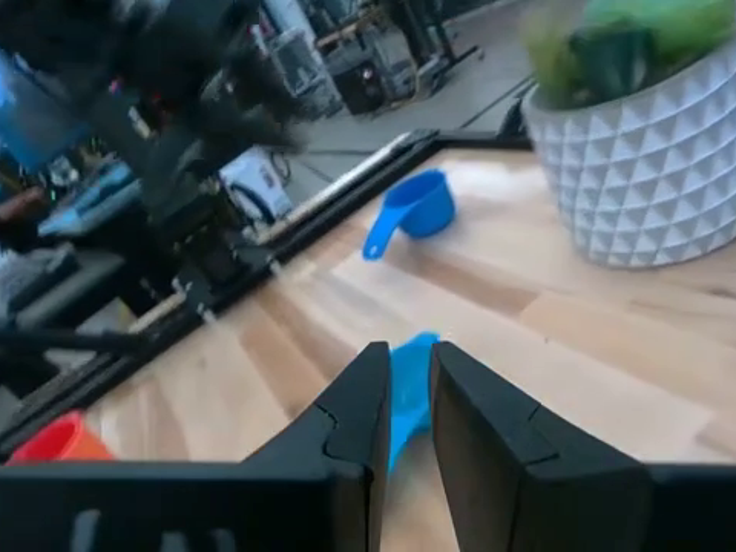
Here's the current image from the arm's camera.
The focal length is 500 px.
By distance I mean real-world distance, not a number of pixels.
How far is it from the point at (568, 425) over to the point at (155, 42)? Tell me briefly.
Answer:
I'd say 375 millimetres.
Determine whether the point at (575, 275) is positioned at a distance of less than 200 millimetres from the camera.
Answer:
no
Figure out whether the point at (155, 42) or the point at (339, 77) is nearer the camera. Tell me briefly.
Answer:
The point at (155, 42), it seems.
Please tell me whether the point at (399, 273) or the point at (509, 480) is farther from the camera. Tell me briefly.
Answer:
That would be the point at (399, 273).
How far is the point at (509, 480) from the point at (399, 273)? Tell me briefly.
Answer:
It's about 451 millimetres.
Looking at this photo, what's the depth of the point at (568, 425)? Tell me briefly.
Answer:
I'd estimate 68 millimetres.
is the point at (476, 434) further away than 58 millimetres from cam
Answer:
yes
